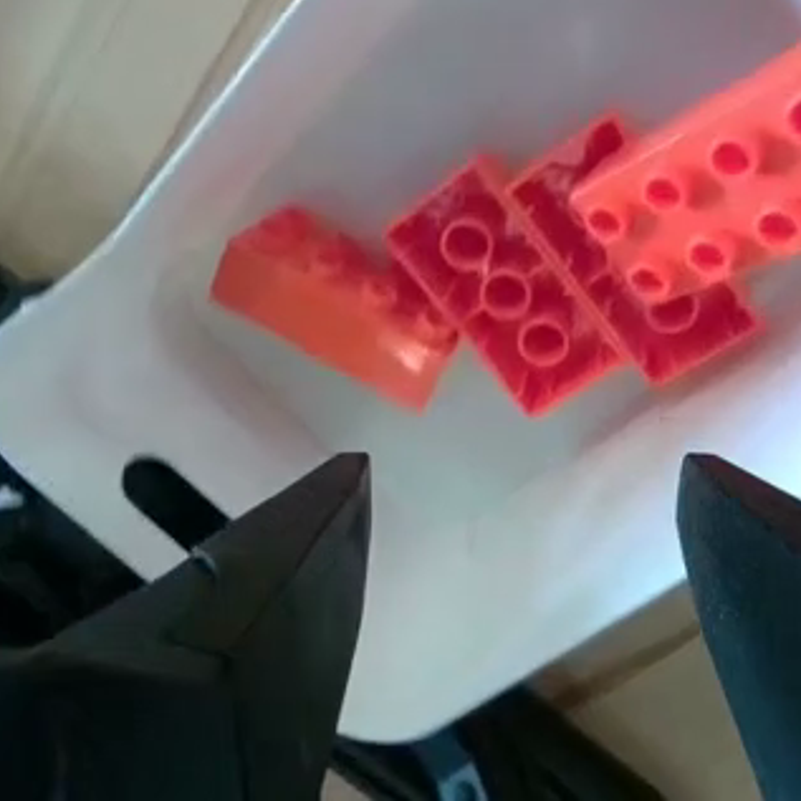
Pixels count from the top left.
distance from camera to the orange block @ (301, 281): 20.9 cm.
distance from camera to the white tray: 20.2 cm.
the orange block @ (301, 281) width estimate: 3.2 cm.
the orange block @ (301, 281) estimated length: 6.3 cm.
